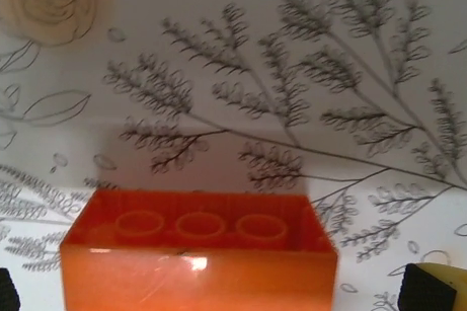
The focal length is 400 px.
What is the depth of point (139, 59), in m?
0.108
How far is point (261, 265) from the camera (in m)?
0.089
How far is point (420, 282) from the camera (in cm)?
8.6
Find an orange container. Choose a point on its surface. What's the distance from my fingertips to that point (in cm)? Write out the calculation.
Where the fingertips would meet: pixel (209, 285), depth ≈ 9.3 cm
Orange container: pixel (227, 270), depth ≈ 9.0 cm
Ahead = object depth - fingertip depth = 9.0 - 9.3 = -0.3 cm
Right of the fingertips ≈ 0.4 cm
Down from the fingertips ≈ -0.5 cm
Distance = √(ahead² + right² + down²) = √((-0.3)² + 0.4² + (-0.5)²) = 0.7 cm
